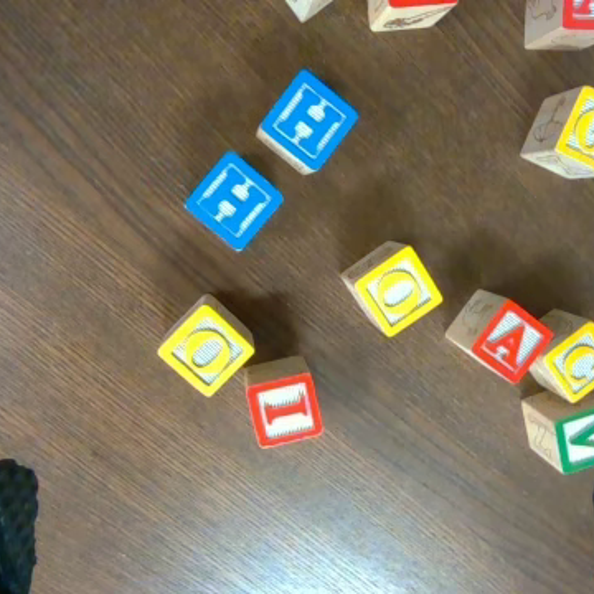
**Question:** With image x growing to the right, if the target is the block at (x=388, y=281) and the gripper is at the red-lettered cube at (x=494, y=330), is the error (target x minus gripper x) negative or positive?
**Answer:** Negative.

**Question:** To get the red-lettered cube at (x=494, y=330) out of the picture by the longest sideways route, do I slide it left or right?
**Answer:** Left.

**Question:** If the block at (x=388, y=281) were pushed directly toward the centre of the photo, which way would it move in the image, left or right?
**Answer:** Left.

